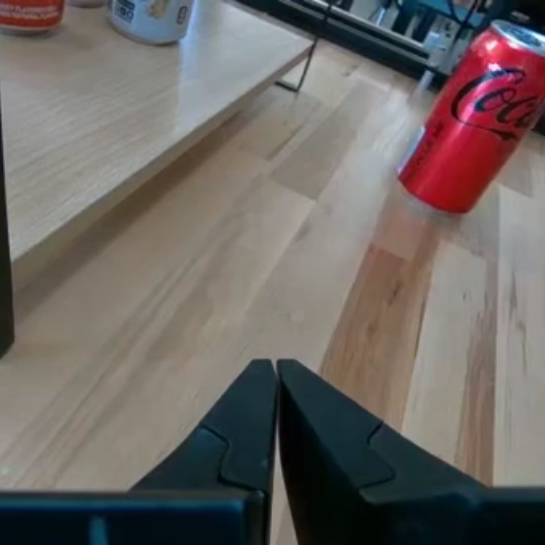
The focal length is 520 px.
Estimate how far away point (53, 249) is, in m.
0.20
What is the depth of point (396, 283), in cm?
31.1
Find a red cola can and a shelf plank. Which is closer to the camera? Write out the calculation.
Red cola can: at (495, 95), depth ~ 34.1 cm
Shelf plank: at (114, 102), depth ~ 28.2 cm
Comparison: 28.2 < 34.1
Answer: shelf plank
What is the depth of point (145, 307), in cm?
24.1
